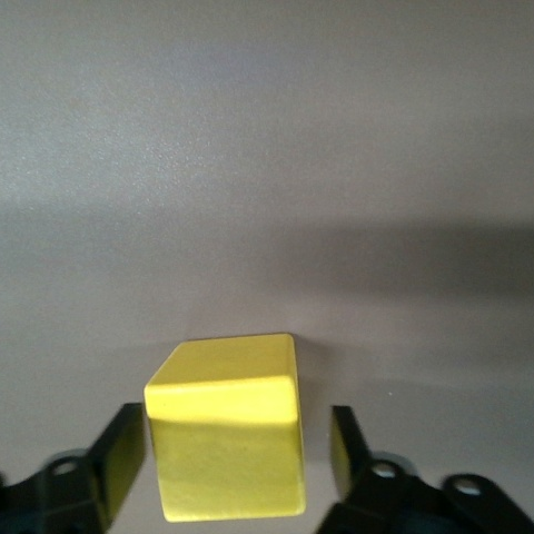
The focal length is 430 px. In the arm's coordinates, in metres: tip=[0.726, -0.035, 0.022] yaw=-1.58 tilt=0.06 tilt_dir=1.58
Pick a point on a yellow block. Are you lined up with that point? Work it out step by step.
Yellow block: at (223, 395)
Going straight down, the gripper lands at: (240, 425)
Error right in the image ≈ -0.002 m
Error up in the image ≈ 0.023 m
Image right, in the arm's axes = (cos(yaw), sin(yaw)) = (cos(-1.58), sin(-1.58)) = (-0.009, -1.000)
Image up, in the arm's axes = (-sin(yaw), cos(yaw)) = (1.000, -0.009)
Move = error right × image right + error up × image up = -0.002 × (-0.009, -1.000) + 0.023 × (1.000, -0.009) = (0.023, 0.002) m
Target = tip + move = (0.726, -0.035) + (0.023, 0.002) = (0.749, -0.033) m
Distance to move = √(0.023² + 0.002²) = 0.023 m
Lined up (within 0.02 m)? 0.023 ≥ 0.02, so no
